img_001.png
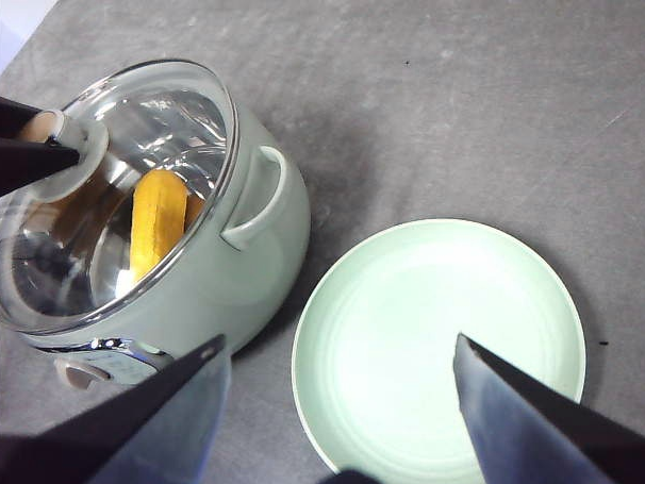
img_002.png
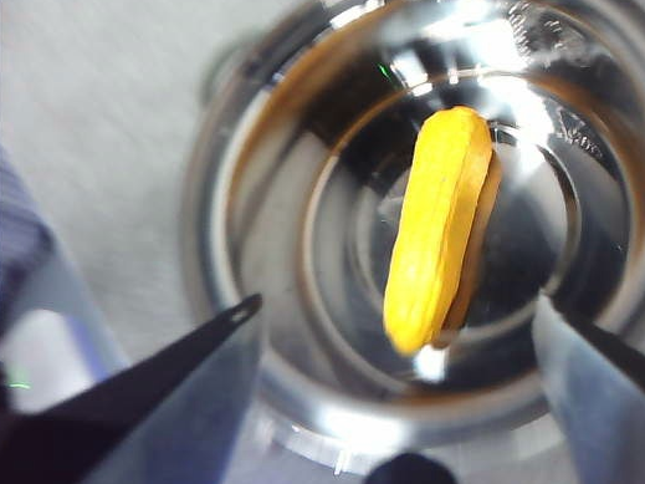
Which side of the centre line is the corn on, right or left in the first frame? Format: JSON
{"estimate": "left"}

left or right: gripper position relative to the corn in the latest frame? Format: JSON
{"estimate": "left"}

